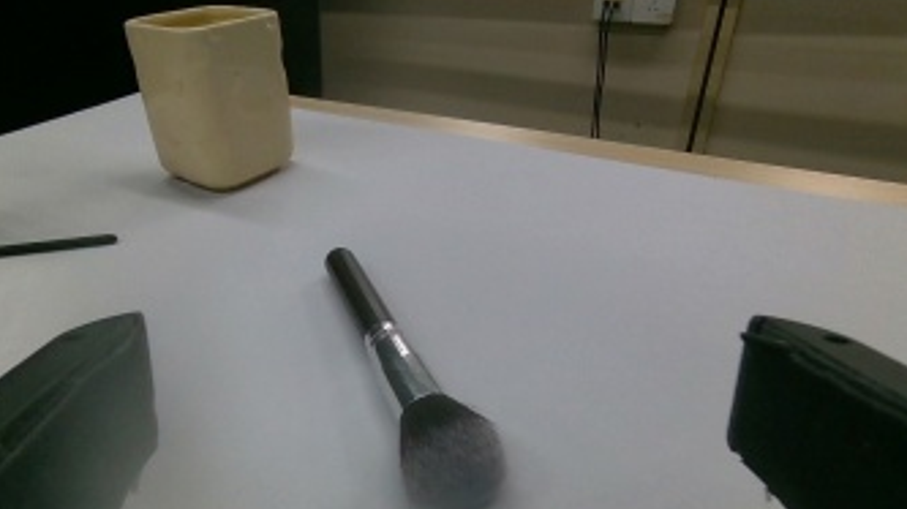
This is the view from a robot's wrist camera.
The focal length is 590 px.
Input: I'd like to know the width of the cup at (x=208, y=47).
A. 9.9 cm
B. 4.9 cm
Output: A
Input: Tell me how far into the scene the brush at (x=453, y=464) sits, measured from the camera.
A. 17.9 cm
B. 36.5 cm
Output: A
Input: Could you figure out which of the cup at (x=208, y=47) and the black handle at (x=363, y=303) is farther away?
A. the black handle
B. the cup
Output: B
